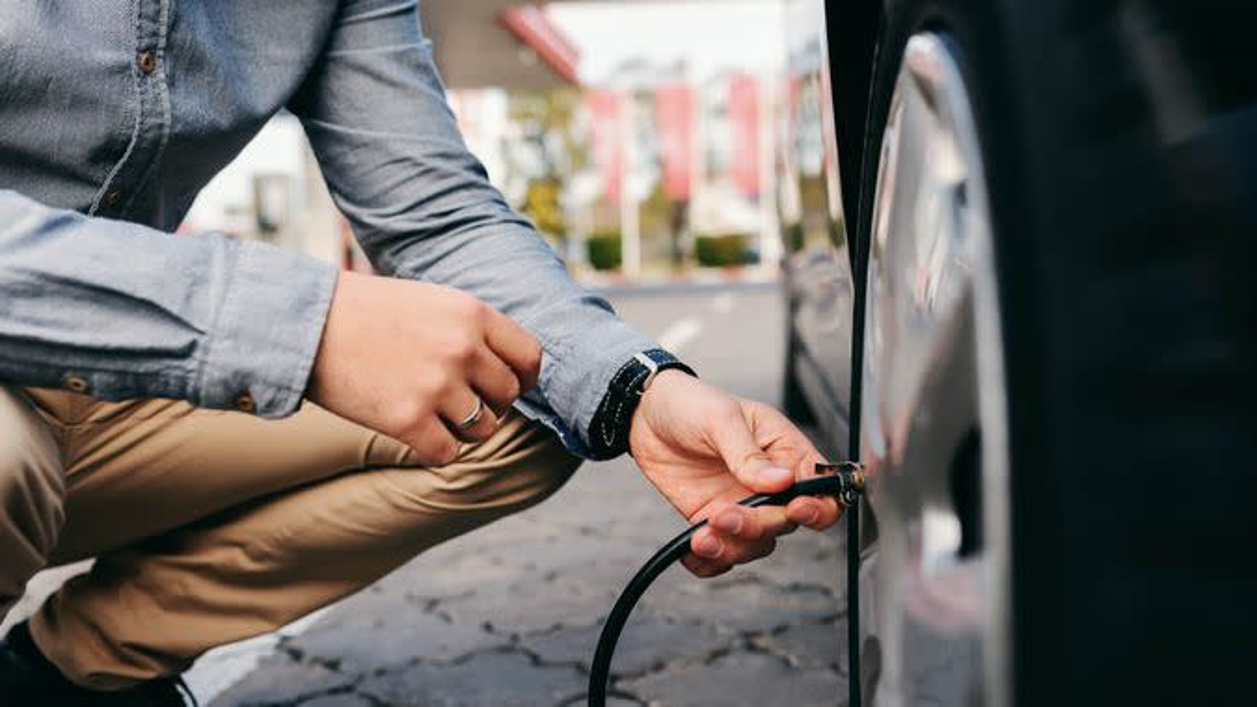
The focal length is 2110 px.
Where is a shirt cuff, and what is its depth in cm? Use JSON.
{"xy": [267, 332], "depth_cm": 108.6}
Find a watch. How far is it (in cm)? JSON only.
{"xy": [626, 400], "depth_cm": 133.0}
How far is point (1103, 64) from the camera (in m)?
0.841
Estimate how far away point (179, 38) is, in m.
1.324
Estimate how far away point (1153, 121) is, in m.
0.835
